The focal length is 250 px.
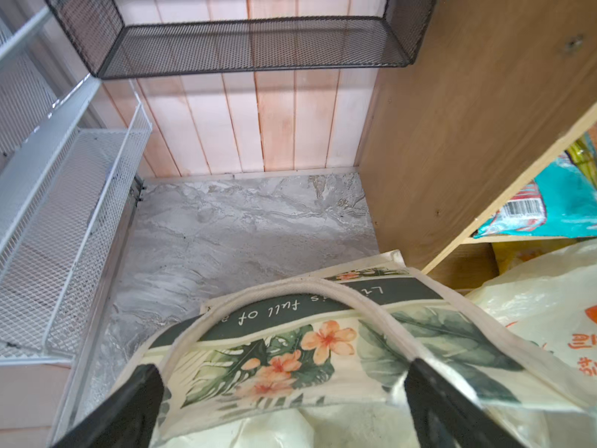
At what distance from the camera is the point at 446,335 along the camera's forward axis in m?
0.172

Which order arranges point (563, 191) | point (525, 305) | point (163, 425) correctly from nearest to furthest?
point (163, 425), point (563, 191), point (525, 305)

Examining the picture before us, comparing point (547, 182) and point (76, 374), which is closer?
point (547, 182)

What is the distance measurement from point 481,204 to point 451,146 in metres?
0.063

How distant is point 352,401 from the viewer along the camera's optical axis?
4.63 inches

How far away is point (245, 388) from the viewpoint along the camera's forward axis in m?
0.154

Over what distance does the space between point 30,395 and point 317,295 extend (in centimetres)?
40.3

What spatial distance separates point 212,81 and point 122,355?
0.415 m

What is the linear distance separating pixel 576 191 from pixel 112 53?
498mm

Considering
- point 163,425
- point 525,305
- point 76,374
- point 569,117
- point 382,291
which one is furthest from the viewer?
point 76,374

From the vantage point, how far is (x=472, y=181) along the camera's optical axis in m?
0.229

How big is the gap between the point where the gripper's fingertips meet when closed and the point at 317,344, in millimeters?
99

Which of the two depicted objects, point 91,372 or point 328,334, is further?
point 91,372

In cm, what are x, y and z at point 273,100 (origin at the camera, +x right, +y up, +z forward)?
(-4.6, 20.1, 44.1)

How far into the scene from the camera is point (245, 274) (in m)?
0.412

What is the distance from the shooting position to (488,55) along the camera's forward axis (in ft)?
0.687

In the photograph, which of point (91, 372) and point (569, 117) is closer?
point (569, 117)

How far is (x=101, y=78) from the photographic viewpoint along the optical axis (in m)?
0.245

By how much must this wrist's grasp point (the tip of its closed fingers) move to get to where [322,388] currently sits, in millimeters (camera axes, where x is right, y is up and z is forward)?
(20, -29, 41)

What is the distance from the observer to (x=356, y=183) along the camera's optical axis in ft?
1.712

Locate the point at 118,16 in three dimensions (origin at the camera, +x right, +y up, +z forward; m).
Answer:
(-0.215, 0.232, 0.293)

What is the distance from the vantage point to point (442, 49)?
25.9 centimetres

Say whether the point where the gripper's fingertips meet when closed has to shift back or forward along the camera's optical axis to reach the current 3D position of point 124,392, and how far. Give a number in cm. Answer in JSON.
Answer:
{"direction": "back", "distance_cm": 1.9}

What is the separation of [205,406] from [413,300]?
17.3 cm

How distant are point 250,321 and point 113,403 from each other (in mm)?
165

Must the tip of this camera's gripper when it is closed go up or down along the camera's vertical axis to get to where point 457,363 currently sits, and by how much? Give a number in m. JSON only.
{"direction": "down", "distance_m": 0.020}

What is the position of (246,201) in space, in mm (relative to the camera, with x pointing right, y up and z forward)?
(-104, 41, 492)
